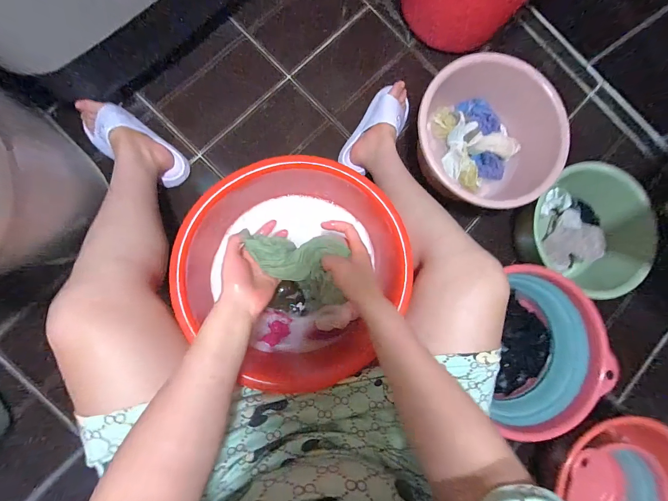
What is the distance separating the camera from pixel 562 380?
71.2 cm

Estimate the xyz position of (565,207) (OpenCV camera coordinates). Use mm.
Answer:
(597, -112, 793)

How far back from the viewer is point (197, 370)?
0.342 m

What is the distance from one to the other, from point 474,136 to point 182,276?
2.434 feet

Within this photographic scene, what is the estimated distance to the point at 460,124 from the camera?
767 mm

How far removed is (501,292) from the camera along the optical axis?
45.4 cm

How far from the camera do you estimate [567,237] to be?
79.3 centimetres

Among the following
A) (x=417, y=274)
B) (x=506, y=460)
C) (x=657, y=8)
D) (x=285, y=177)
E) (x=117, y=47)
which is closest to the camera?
(x=506, y=460)

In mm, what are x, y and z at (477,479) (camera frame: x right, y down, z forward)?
(143, 229, 307)

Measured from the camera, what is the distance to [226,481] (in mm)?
398

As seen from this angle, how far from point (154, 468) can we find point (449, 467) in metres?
0.289

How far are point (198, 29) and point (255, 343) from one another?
2.363ft

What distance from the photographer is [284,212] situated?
60.1 cm

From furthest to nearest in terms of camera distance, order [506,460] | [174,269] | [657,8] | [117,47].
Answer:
[657,8]
[117,47]
[174,269]
[506,460]

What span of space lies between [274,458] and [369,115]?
0.726 m

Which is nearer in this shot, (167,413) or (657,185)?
(167,413)

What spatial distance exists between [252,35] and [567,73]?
35.67 inches

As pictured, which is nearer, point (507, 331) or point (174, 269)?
point (174, 269)

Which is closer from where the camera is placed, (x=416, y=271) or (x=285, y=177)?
(x=416, y=271)

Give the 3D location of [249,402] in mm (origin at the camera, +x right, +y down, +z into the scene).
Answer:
(-120, 217, 438)

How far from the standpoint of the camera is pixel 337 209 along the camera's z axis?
600mm

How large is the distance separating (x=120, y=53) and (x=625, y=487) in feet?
4.937

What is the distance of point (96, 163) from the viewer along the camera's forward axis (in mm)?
743
